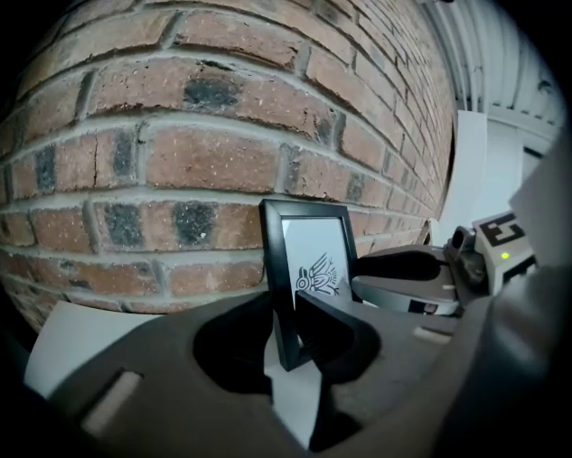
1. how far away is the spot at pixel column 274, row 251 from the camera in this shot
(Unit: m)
0.109 meters
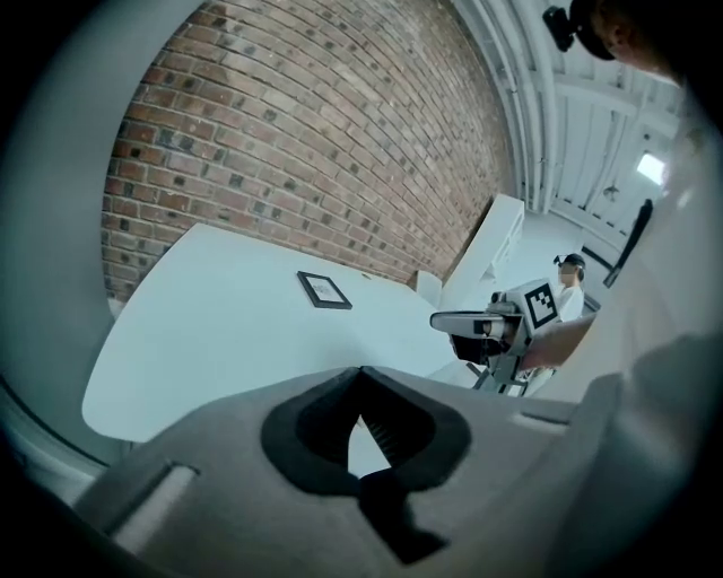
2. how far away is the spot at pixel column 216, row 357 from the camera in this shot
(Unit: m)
0.165 meters
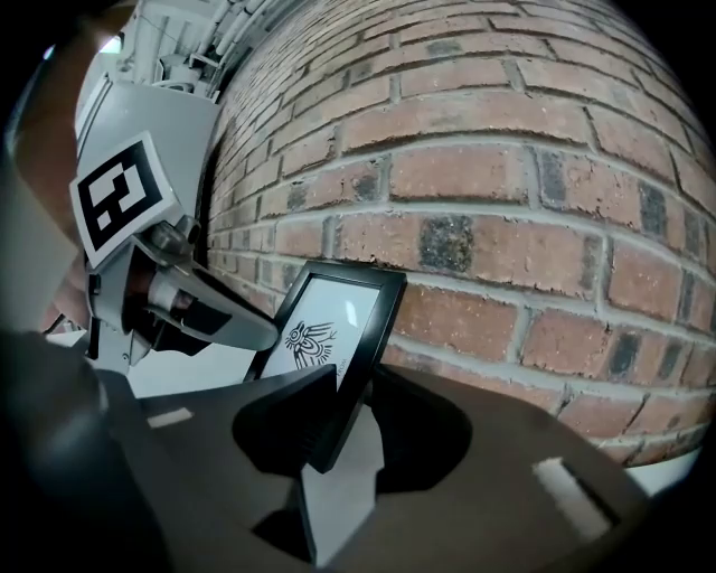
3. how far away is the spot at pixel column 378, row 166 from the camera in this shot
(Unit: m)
0.139 meters
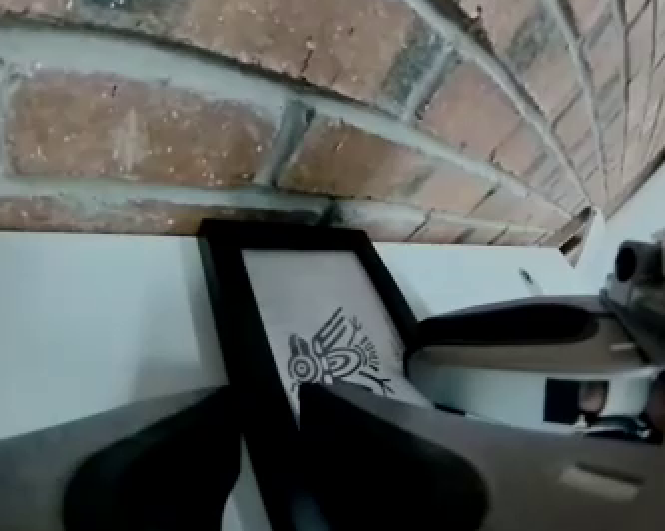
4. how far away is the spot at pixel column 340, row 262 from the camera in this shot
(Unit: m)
0.174 meters
